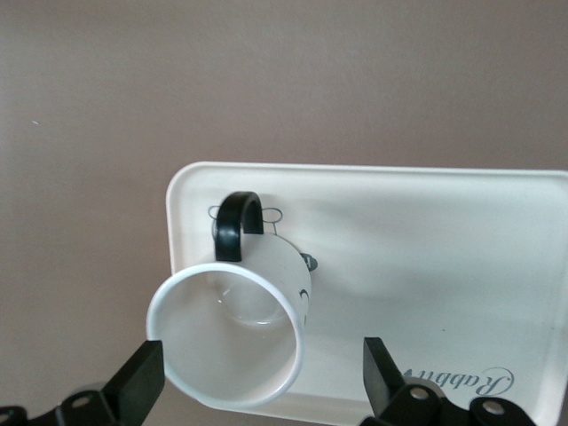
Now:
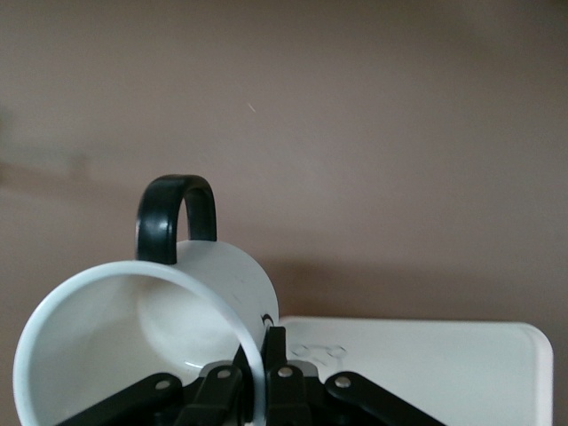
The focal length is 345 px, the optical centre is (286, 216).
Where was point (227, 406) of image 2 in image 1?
on the gripper
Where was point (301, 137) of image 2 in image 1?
out of view
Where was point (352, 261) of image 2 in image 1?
[302, 85]
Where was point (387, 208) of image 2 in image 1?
out of view
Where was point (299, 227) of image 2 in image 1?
[221, 34]
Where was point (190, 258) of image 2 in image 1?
moved
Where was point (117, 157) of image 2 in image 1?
out of view
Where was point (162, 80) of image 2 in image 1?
out of view
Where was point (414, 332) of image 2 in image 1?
[394, 194]
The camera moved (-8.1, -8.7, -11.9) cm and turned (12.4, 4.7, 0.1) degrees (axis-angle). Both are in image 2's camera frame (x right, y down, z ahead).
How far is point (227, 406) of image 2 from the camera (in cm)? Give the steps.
Same point in image 1: it moves with the camera, so can't triangulate
Estimated depth ≈ 9.7 cm
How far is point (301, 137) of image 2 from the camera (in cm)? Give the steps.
Same point in image 1: out of view, so can't triangulate
Estimated depth ≈ 37.8 cm
